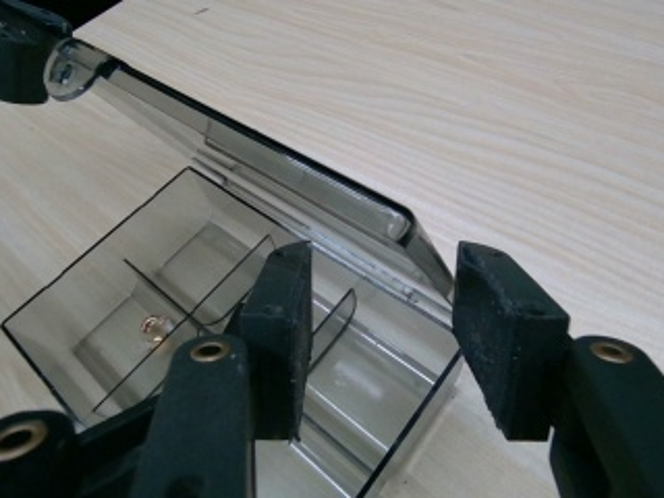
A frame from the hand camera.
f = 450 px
Question: Which is at less depth: the spot at <602, 63> or the spot at <638, 343>? Reply in plain English.
Answer: Looks like the spot at <638, 343>.

Question: distance from the spot at <662, 274> to the spot at <638, 343>? A rough figure will do. Reply in plain English.
Answer: Around 0.04 metres.

Question: Give an estimate of the distance between the spot at <117, 445> and the spot at <449, 173>. A rough figure will do. Reply in plain English.
Answer: Best guess: 0.25 metres.

Question: Looking at this photo, what's the depth of the spot at <117, 445>? A rough figure will do. Reply in plain English.
Answer: The depth is 0.07 metres.

